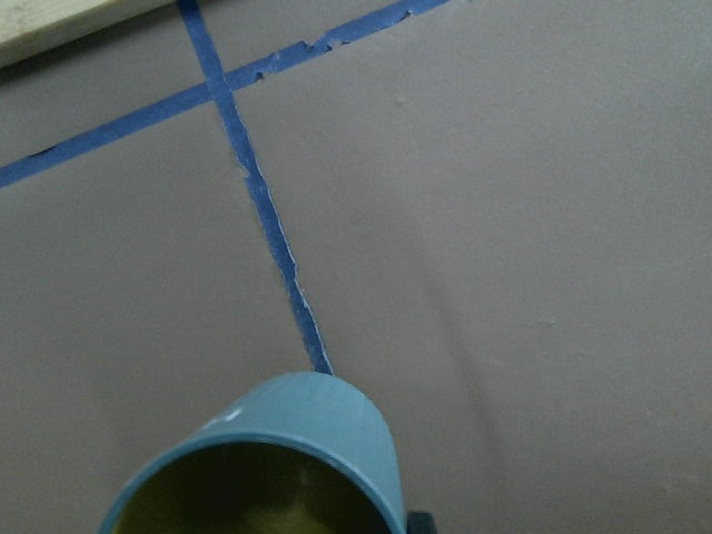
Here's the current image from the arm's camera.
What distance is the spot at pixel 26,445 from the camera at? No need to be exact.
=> 26 cm
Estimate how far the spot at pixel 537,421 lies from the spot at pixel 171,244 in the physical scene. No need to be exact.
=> 20 cm
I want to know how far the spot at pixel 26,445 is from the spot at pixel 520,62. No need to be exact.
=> 31 cm
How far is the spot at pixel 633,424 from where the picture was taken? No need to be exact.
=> 24 cm
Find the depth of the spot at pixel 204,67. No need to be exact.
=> 25 cm
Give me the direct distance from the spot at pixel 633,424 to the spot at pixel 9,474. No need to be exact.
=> 31 cm
